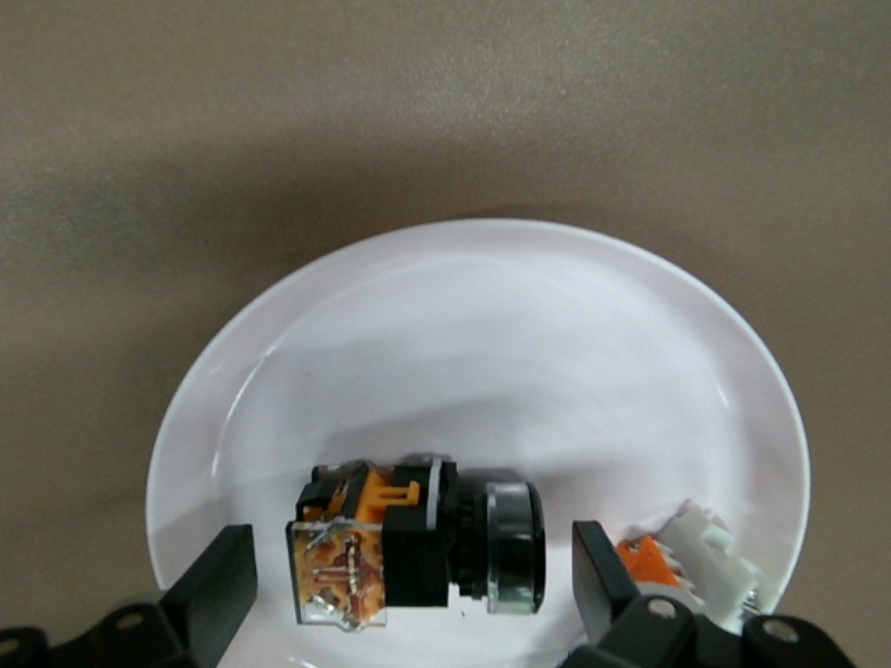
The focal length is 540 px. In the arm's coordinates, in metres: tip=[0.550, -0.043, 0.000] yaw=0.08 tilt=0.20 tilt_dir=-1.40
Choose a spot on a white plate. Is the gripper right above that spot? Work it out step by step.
White plate: at (474, 348)
Spot straight below the gripper: (413, 532)
Gap right in the image: about 0.019 m
Gap up in the image: about 0.058 m
Image right, in the arm's axes = (cos(yaw), sin(yaw)) = (cos(0.08), sin(0.08)) = (0.997, 0.080)
Image up, in the arm's axes = (-sin(yaw), cos(yaw)) = (-0.080, 0.997)
Move = gap right * image right + gap up * image up = 0.019 * (0.997, 0.080) + 0.058 * (-0.080, 0.997) = (0.014, 0.059) m
New position = tip + move = (0.550, -0.043) + (0.014, 0.059) = (0.564, 0.016) m
Length of the move = sqrt(0.014^2 + 0.059^2) = 0.061 m
Lined up (within 0.02 m)? 0.061 >= 0.02, so no
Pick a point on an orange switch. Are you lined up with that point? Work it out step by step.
Orange switch: at (418, 546)
Spot straight below the gripper: (413, 532)
Gap right in the image: about 0.002 m
Gap up in the image: about 0.014 m (measured in the arm's xy plane; from this camera angle, the point appears below the landing spot)
Image right, in the arm's axes = (cos(yaw), sin(yaw)) = (cos(0.08), sin(0.08)) = (0.997, 0.080)
Image up, in the arm's axes = (-sin(yaw), cos(yaw)) = (-0.080, 0.997)
Move = gap right * image right + gap up * image up = 0.002 * (0.997, 0.080) + 0.014 * (-0.080, 0.997) = (0.001, 0.014) m
New position = tip + move = (0.550, -0.043) + (0.001, 0.014) = (0.551, -0.029) m
Length of the move = sqrt(0.001^2 + 0.014^2) = 0.014 m
Lined up (within 0.02 m)? 0.014 < 0.02, so yes
